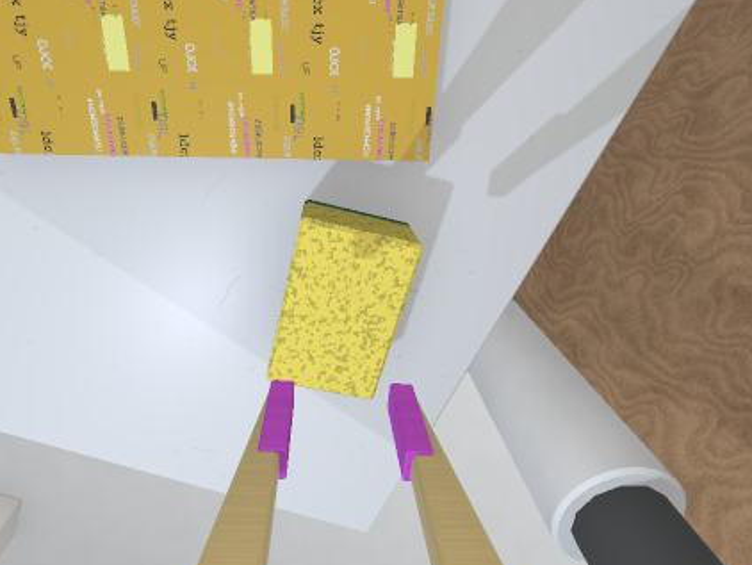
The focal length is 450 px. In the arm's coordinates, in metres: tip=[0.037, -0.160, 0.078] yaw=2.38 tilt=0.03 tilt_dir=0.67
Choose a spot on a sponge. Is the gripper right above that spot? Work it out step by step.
Sponge: at (343, 300)
Where the gripper would land: (337, 316)
Gap right in the image ≈ 0.002 m
Gap up in the image ≈ 0.009 m
Image right, in the arm's axes = (cos(yaw), sin(yaw)) = (cos(2.38), sin(2.38)) = (-0.724, 0.690)
Image up, in the arm's axes = (-sin(yaw), cos(yaw)) = (-0.690, -0.724)
Move = gap right × image right + gap up × image up = 0.002 × (-0.724, 0.690) + 0.009 × (-0.690, -0.724) = (-0.008, -0.005) m
Target = tip + move = (0.037, -0.160) + (-0.008, -0.005) = (0.029, -0.165) m
Length of the move = √((-0.008)² + (-0.005)²) = 0.009 m
Lined up (within 0.02 m)? 0.009 < 0.02, so yes
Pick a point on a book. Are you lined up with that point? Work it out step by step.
Book: at (191, 43)
Where the gripper would land: (337, 316)
Gap right in the image ≈ -0.069 m
Gap up in the image ≈ 0.114 m
Image right, in the arm's axes = (cos(yaw), sin(yaw)) = (cos(2.38), sin(2.38)) = (-0.724, 0.690)
Image up, in the arm's axes = (-sin(yaw), cos(yaw)) = (-0.690, -0.724)
Move = gap right × image right + gap up × image up = -0.069 × (-0.724, 0.690) + 0.114 × (-0.690, -0.724) = (-0.029, -0.130) m
Target = tip + move = (0.037, -0.160) + (-0.029, -0.130) = (0.008, -0.290) m
Length of the move = √((-0.029)² + (-0.130)²) = 0.133 m
Lined up (within 0.02 m)? 0.133 ≥ 0.02, so no
